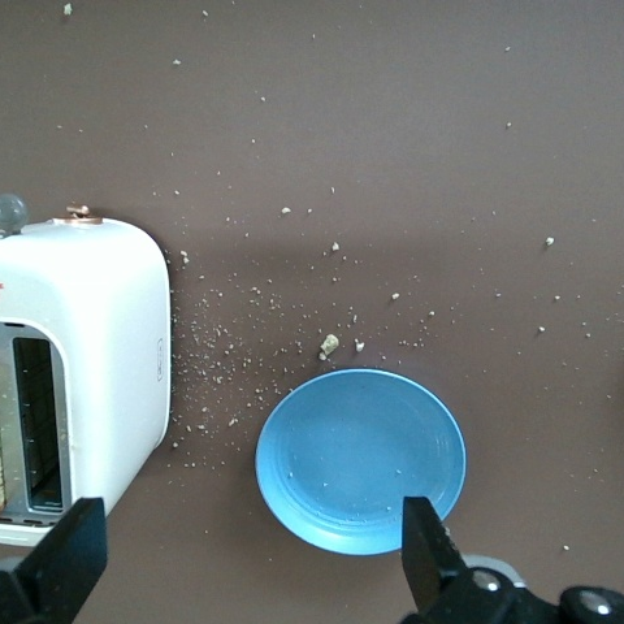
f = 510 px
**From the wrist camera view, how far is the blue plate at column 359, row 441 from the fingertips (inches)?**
13.5 inches

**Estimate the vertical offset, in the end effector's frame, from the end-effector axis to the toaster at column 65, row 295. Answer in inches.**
2.5 inches up

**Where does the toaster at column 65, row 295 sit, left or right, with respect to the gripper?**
left

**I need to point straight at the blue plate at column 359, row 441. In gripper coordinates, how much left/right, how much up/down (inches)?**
3.1 inches to the right / 3.4 inches down

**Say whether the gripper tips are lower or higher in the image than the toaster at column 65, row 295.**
lower

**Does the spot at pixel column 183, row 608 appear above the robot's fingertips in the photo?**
no

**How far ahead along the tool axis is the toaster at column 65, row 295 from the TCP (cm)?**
15.0 centimeters

